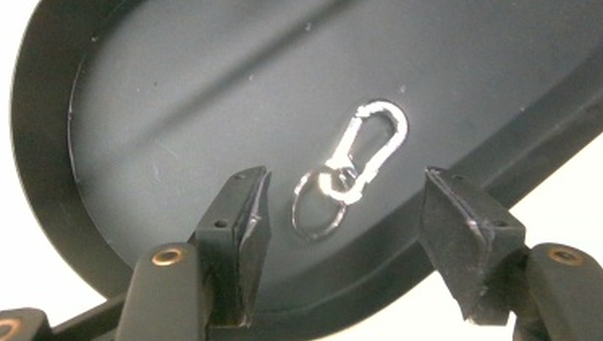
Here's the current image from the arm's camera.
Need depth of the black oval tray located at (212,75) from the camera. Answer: 14.3cm
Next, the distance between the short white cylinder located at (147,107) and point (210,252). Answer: I don't see a short white cylinder.
